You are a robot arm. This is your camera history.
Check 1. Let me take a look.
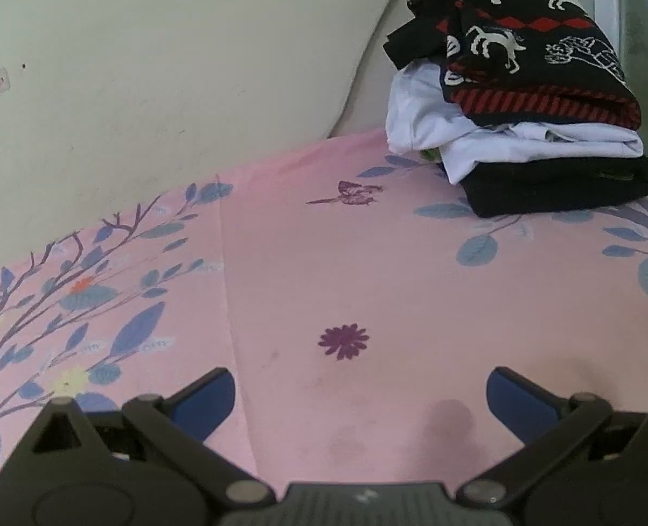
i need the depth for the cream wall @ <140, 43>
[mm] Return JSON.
{"result_mm": 326}

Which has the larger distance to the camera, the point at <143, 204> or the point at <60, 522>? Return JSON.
{"result": "point at <143, 204>"}

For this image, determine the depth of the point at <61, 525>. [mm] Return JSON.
{"result_mm": 42}

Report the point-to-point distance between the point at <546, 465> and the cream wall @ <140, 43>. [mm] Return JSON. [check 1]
{"result_mm": 434}

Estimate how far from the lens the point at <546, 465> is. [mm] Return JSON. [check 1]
{"result_mm": 59}

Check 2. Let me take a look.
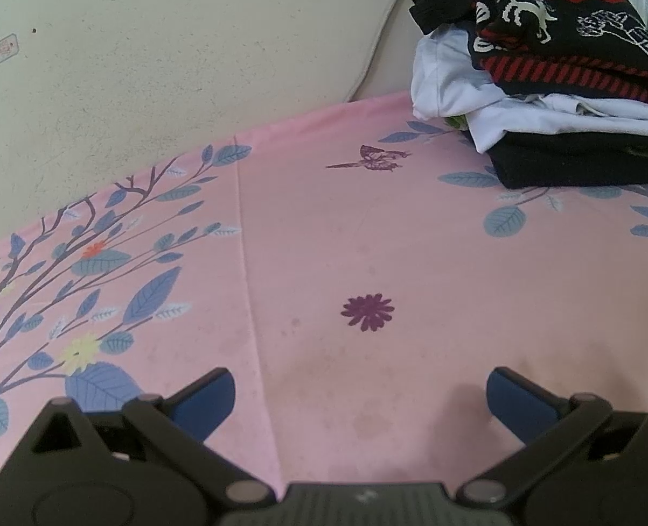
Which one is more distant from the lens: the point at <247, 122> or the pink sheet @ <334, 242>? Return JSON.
{"result": "point at <247, 122>"}

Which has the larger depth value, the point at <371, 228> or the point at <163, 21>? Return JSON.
{"result": "point at <163, 21>"}

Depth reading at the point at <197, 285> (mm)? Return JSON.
{"result_mm": 234}

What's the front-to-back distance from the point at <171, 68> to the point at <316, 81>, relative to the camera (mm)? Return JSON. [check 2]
{"result_mm": 56}

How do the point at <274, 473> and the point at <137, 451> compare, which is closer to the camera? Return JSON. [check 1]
{"result": "point at <137, 451>"}

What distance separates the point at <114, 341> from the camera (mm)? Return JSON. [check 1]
{"result_mm": 229}

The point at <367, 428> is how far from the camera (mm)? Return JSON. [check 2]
{"result_mm": 143}

